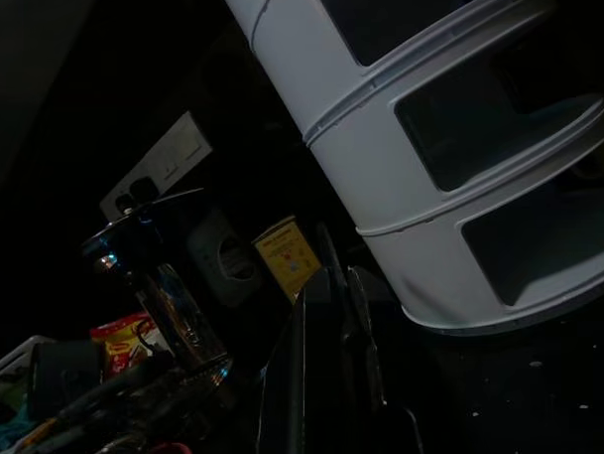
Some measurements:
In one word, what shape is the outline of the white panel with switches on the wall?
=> Rectangular
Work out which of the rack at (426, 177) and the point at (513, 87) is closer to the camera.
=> the rack at (426, 177)
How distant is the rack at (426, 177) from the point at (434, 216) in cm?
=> approx. 3.0 centimeters
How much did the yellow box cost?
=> The photo can't tell me what the yellow box cost.
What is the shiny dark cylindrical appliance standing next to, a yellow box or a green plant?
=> A yellow box
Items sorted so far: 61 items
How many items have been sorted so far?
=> So far, 61 items have been sorted.
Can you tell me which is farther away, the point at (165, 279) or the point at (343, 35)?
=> the point at (165, 279)
